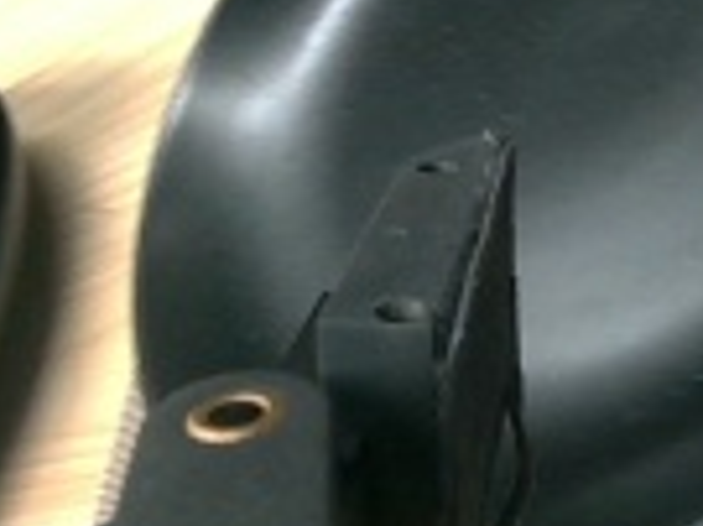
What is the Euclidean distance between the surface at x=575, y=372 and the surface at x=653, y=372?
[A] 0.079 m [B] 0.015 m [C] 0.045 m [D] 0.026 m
[B] 0.015 m

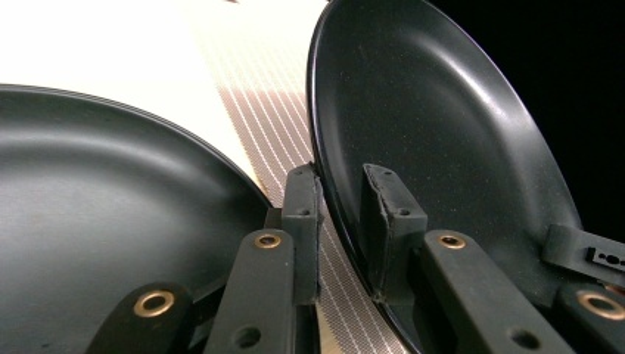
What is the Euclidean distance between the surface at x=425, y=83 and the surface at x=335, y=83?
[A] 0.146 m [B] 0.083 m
[B] 0.083 m

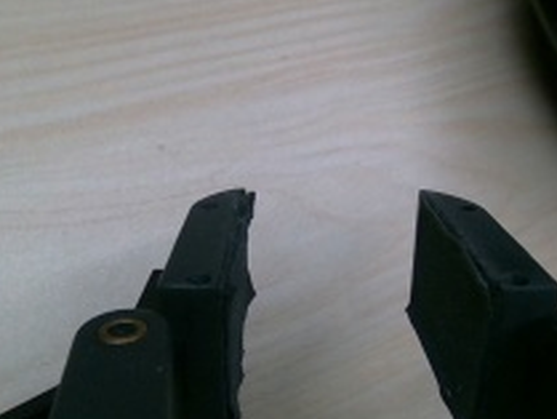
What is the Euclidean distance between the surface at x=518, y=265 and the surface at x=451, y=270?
0.011 m

